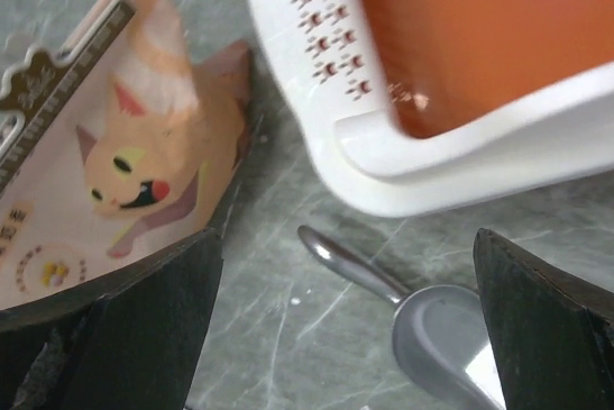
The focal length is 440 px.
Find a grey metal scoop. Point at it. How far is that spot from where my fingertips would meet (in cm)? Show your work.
Where the fingertips would meet: at (346, 236), depth ≈ 14.9 cm
Grey metal scoop: at (439, 336), depth ≈ 34.9 cm
Ahead = object depth - fingertip depth = 34.9 - 14.9 = 20.0 cm
Right of the fingertips ≈ 6.7 cm
Down from the fingertips ≈ 10.4 cm
Distance = sqrt(ahead^2 + right^2 + down^2) = sqrt(20.0^2 + 6.7^2 + 10.4^2) = 23.5 cm
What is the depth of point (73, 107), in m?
0.27
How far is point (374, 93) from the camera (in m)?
0.26
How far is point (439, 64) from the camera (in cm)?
35.0
